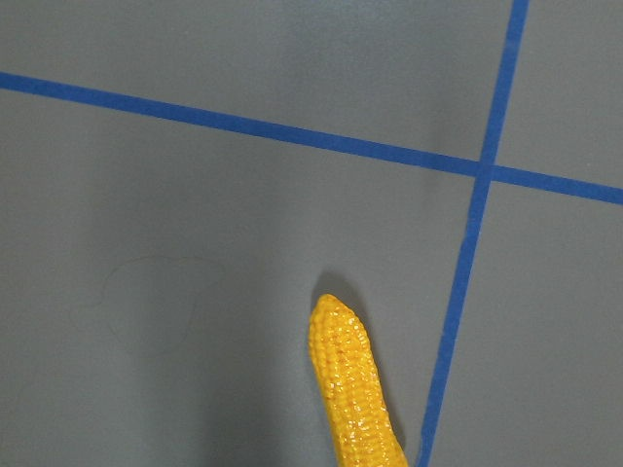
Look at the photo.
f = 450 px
Looking through the camera, point (x=18, y=27) is about 27 cm away.
The depth of point (x=184, y=241) is 28 cm.
The z-distance from the camera to point (x=103, y=17) is 27 cm.
The distance between the lens and point (x=501, y=251) is 28 cm.
By my estimate, point (x=59, y=392) is 30 cm from the camera.
Point (x=564, y=160) sits 27 cm from the camera.
